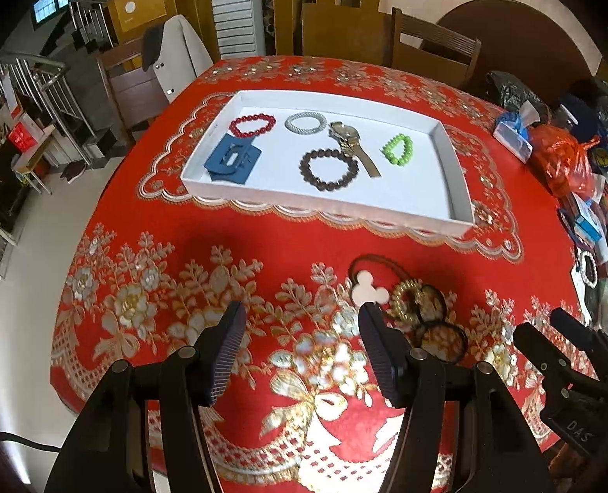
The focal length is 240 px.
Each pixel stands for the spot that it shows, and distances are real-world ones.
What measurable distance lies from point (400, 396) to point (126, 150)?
2.19m

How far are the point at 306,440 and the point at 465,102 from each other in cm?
74.1

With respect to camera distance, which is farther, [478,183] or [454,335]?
[478,183]

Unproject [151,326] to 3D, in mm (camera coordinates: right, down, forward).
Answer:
(-153, 80, 197)

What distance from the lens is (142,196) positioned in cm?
26.9

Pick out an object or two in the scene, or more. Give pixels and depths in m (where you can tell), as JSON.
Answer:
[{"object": "brown bracelet", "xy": [330, 169]}, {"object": "gold ornament", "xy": [408, 300], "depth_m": 0.213}, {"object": "watch", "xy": [349, 142], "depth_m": 0.297}]

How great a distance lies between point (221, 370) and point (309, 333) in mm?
133

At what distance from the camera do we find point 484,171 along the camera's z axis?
0.31 meters

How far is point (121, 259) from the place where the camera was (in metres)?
0.23

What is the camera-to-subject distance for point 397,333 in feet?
0.29

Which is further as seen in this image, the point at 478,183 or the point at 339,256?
the point at 478,183

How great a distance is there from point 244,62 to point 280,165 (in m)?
0.44

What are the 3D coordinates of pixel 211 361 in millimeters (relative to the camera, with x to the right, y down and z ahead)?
(-32, 41, 74)

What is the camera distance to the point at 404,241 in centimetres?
24.5

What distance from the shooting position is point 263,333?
0.20m

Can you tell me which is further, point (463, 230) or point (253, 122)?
point (253, 122)

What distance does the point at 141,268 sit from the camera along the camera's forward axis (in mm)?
224

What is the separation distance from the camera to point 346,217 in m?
0.26
